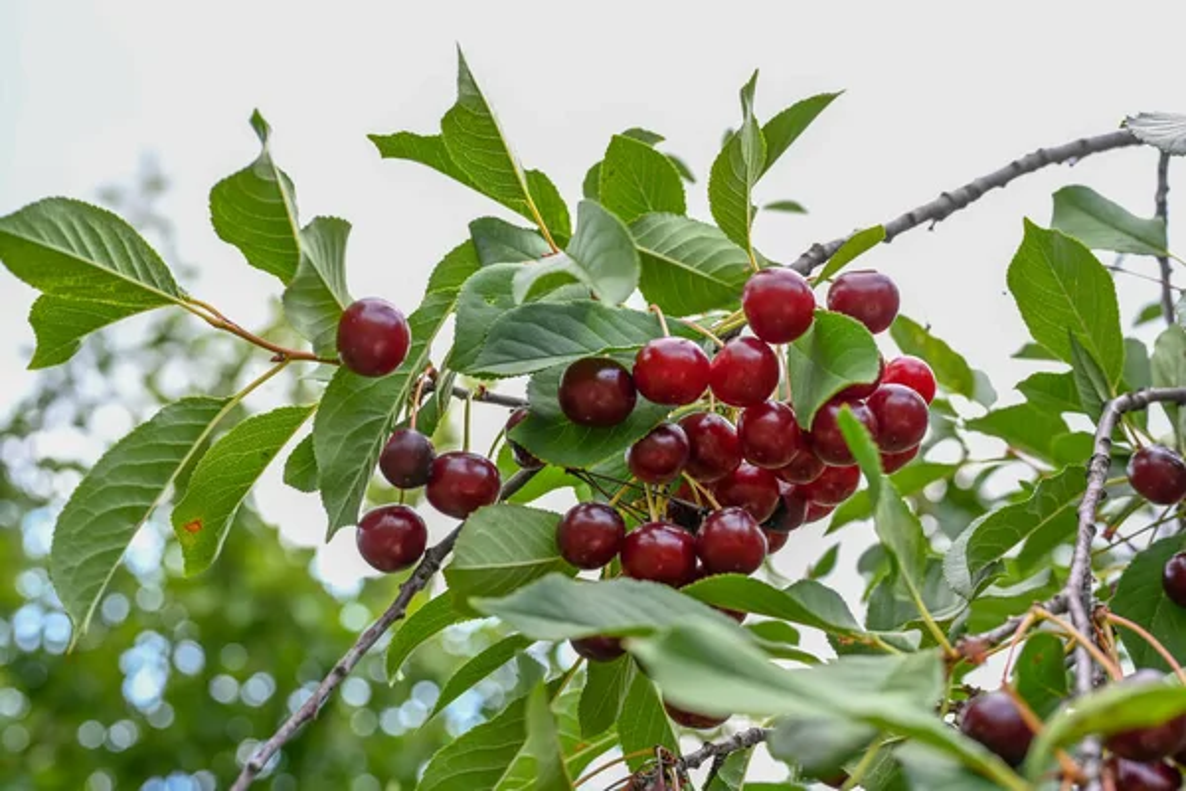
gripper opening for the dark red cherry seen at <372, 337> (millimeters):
18
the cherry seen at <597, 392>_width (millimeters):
19
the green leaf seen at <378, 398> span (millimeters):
81
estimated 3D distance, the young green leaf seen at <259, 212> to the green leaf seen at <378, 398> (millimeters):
61
